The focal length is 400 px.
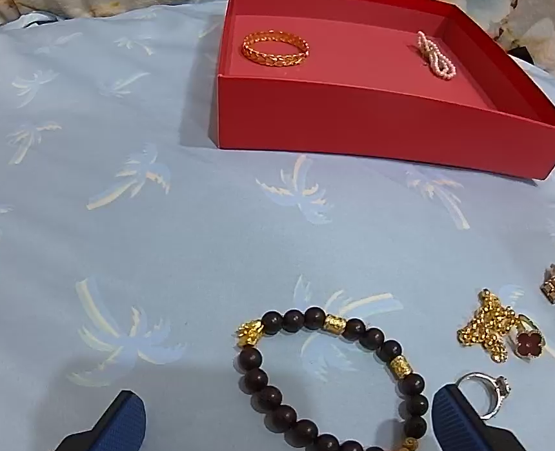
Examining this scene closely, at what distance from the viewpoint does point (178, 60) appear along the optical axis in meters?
0.314

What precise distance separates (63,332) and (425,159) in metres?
0.221

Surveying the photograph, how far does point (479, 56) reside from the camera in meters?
0.334

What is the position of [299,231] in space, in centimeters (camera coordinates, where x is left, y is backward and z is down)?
(-1.0, -18.4, 0.3)

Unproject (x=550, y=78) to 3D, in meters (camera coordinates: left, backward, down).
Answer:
(-0.354, -0.410, -0.209)

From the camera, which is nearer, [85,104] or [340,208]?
[340,208]

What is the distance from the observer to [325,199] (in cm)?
20.5

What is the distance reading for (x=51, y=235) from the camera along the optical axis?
0.162 m

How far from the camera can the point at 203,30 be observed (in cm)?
36.8

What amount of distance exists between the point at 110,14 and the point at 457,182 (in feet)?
1.541

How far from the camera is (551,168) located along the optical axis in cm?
24.4

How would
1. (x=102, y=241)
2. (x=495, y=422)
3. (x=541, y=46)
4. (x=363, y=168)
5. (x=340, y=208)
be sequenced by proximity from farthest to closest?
(x=541, y=46) > (x=363, y=168) > (x=340, y=208) > (x=102, y=241) > (x=495, y=422)

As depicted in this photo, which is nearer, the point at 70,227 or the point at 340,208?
the point at 70,227

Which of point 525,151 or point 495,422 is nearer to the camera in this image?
point 495,422

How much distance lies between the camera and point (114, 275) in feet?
0.496

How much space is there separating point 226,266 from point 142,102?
0.161 meters

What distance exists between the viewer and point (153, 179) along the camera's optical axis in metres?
0.201

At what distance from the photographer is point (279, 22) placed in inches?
14.72

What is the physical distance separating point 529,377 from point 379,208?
4.48 inches

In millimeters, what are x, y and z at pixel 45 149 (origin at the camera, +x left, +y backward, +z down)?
(142, -213, -51)

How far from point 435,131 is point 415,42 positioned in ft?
0.726

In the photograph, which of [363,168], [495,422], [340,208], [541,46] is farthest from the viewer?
[541,46]

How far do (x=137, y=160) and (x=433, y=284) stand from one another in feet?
0.547
